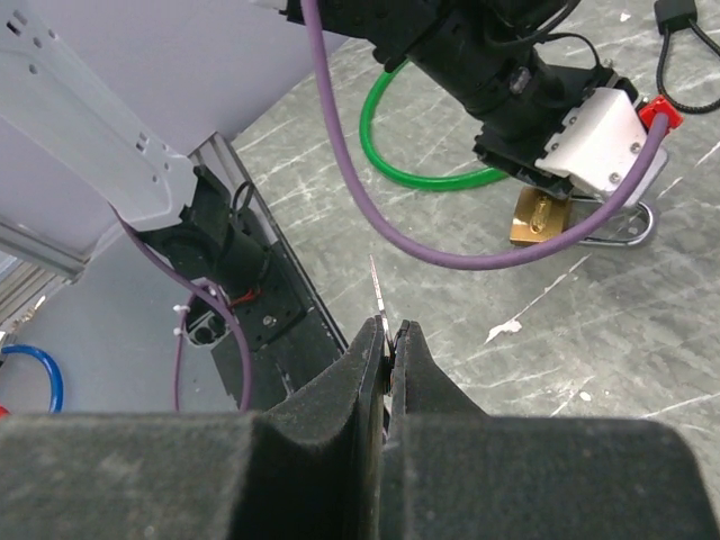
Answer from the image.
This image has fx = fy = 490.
Depth reading at the spot at pixel <656, 294> (centimetres)? No need to be exact. Use a full sentence.
Answer: The camera is separated from the spot at pixel <656, 294> by 35 centimeters.
Estimate how far the spot at pixel <251, 73> lies from the spot at pixel <529, 189> in the physical scene. Report lengths in centimetres. No need to be exact. Use a full sentence.
Answer: From the spot at pixel <529, 189> to the spot at pixel <251, 73> it is 48 centimeters.
Which has the larger depth value, the spot at pixel <681, 489> or the spot at pixel <542, 284>? Use a full sentence.
Answer: Comparing the spot at pixel <681, 489> with the spot at pixel <542, 284>, the object at greater depth is the spot at pixel <542, 284>.
Let me check the distance from the spot at pixel <681, 489> to the spot at pixel <713, 144>. Report lengths in centimetres. No need to be exact. Use a full sentence.
Answer: The distance of the spot at pixel <681, 489> from the spot at pixel <713, 144> is about 46 centimeters.
Where along the depth axis is the spot at pixel <251, 73>, counting from the camera (centimetres)? No need to be exact. Use a full sentence.
Answer: From the viewpoint of this photo, the spot at pixel <251, 73> is 73 centimeters away.
How far is the spot at pixel <713, 144> from me, looking through this camera (centimetres)? No need to be exact. Use a full sentence.
Answer: Relative to the camera, the spot at pixel <713, 144> sits at a depth of 37 centimeters.
Measure the spot at pixel <656, 294> to the spot at pixel <542, 284>, straight line. Report lengths in centimetres. No need to be exact. Use a full sentence.
Answer: The spot at pixel <542, 284> lies at a distance from the spot at pixel <656, 294> of about 9 centimeters.
Is the camera more than 80 centimeters away from the spot at pixel <663, 398>? Answer yes or no.
Answer: No
